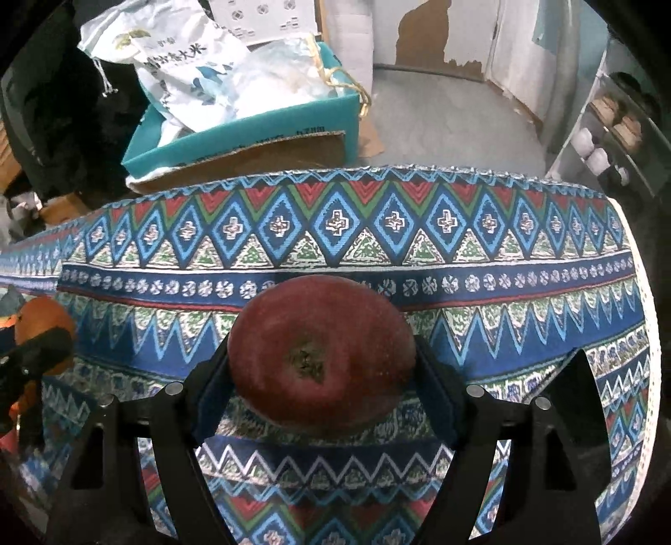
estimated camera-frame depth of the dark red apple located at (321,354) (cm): 7.3
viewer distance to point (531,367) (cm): 12.3
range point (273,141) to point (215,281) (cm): 22.6
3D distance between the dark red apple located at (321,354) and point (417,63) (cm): 157.5
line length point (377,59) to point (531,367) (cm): 150.0
